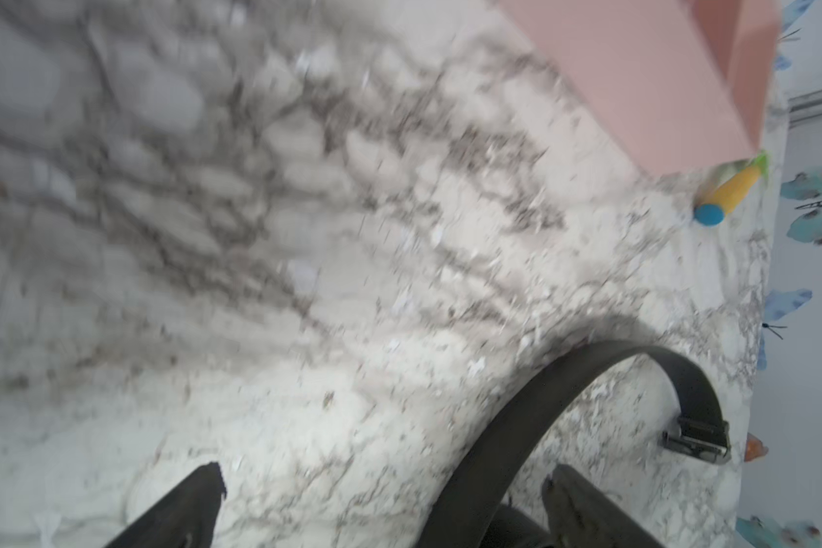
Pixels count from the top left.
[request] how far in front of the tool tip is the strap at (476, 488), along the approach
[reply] about 59 millimetres
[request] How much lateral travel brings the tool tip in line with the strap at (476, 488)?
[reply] 57 millimetres to the right
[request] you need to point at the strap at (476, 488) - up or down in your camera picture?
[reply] down
